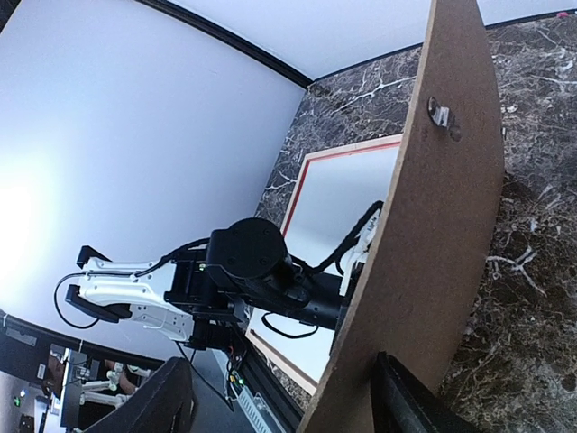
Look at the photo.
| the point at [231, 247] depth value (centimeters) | 26 |
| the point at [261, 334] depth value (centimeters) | 63 |
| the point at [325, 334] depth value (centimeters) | 47 |
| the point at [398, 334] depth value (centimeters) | 11 |
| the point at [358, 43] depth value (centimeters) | 63 |
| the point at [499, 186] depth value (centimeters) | 28 |
